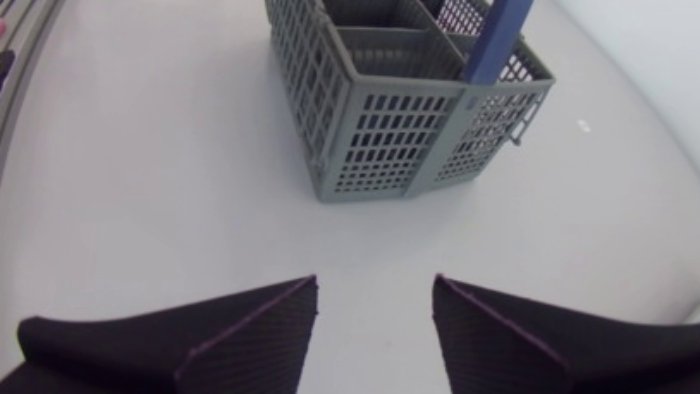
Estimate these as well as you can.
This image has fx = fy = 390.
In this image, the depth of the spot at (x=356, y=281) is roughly 25.2 cm.
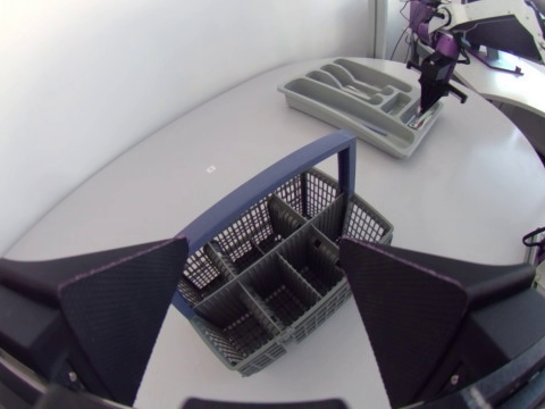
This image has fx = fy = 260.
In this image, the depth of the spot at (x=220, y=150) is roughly 55.5 cm.
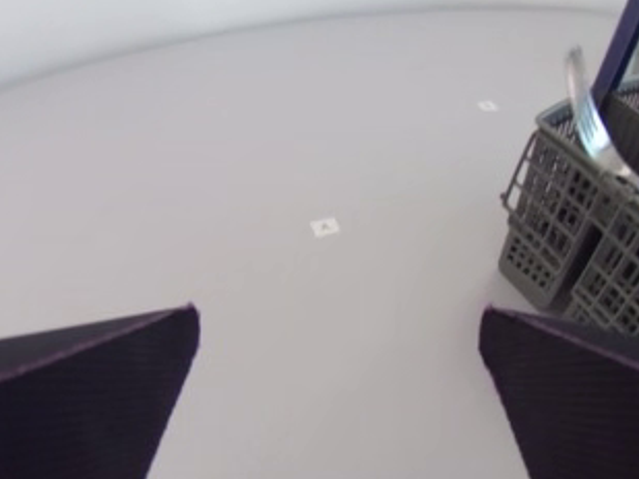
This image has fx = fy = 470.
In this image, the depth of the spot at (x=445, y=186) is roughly 35.7 cm.
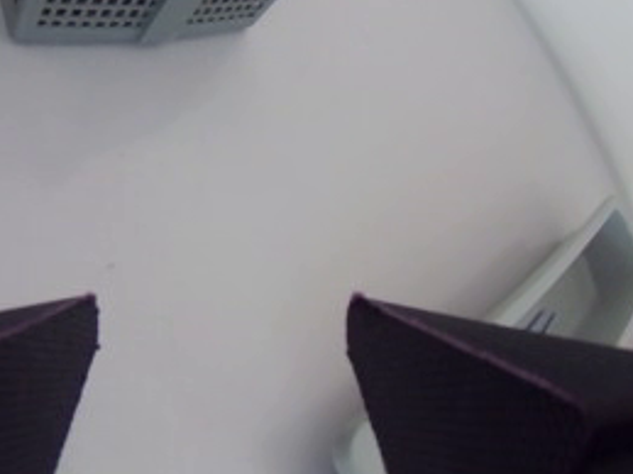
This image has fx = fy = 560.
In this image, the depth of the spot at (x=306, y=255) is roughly 27.5 cm.
